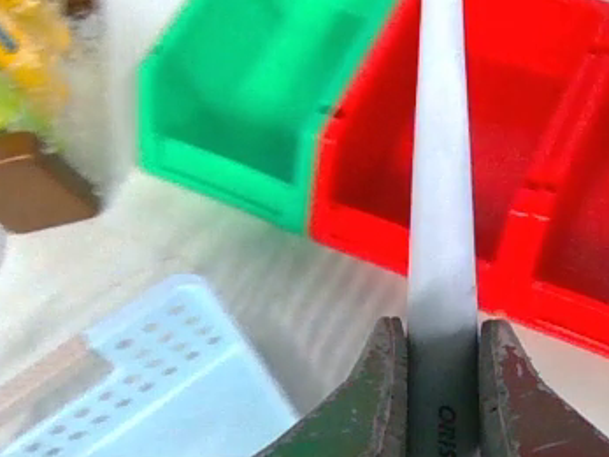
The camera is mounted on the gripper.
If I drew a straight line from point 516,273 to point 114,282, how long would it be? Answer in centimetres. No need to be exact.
It comes to 25 centimetres.
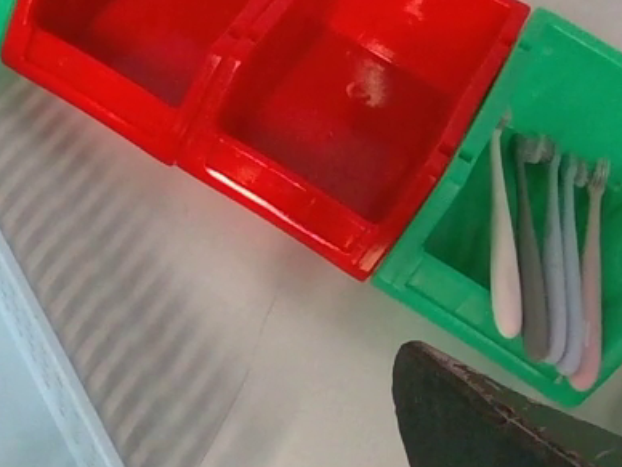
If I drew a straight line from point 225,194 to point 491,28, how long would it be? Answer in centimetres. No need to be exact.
It comes to 19 centimetres.
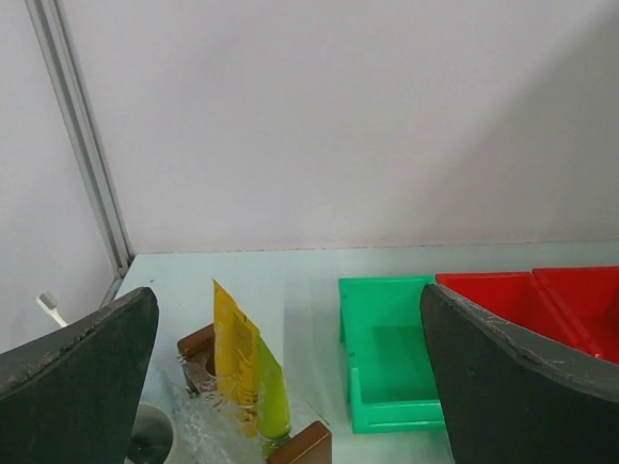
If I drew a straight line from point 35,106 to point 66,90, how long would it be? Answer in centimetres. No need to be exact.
It comes to 6 centimetres.
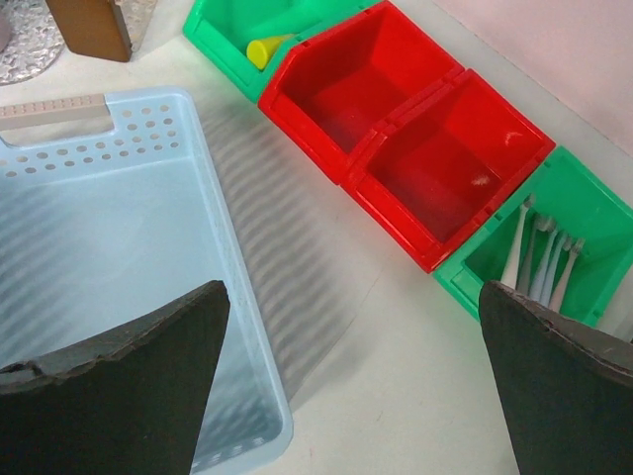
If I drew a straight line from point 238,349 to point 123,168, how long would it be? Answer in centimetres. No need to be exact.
It comes to 20 centimetres.
